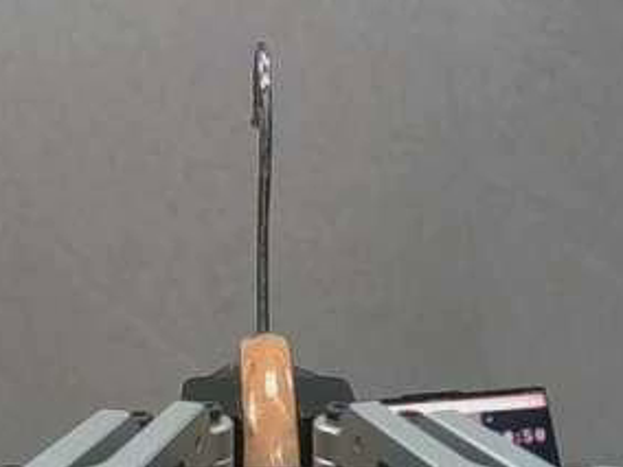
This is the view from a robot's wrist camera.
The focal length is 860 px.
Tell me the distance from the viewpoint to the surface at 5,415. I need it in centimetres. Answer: 141.7 centimetres
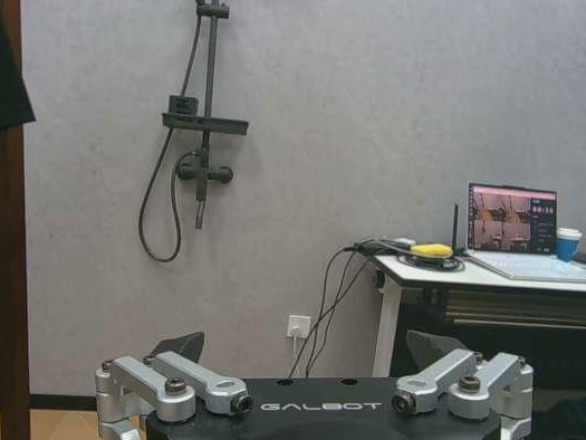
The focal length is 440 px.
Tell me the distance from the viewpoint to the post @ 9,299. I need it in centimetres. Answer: 76.4 centimetres
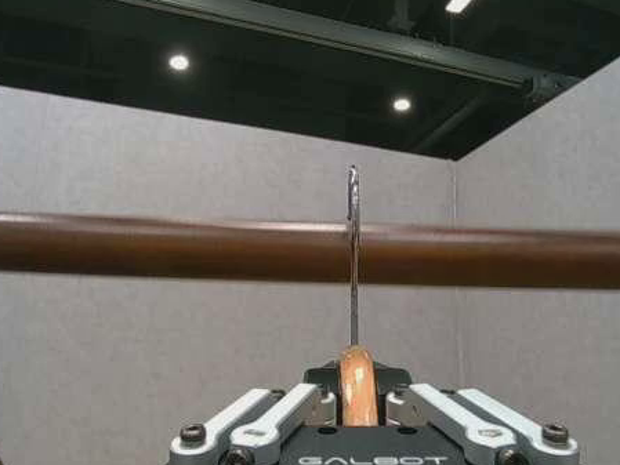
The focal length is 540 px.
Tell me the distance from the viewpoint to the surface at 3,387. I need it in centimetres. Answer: 157.3 centimetres
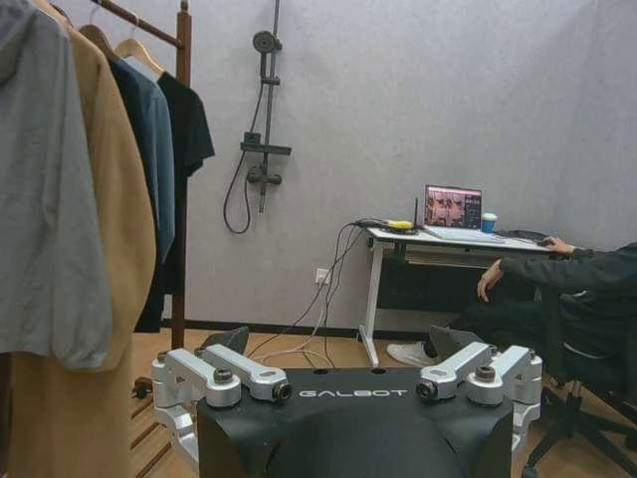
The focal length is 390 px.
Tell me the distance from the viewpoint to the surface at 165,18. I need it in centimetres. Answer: 206.5 centimetres
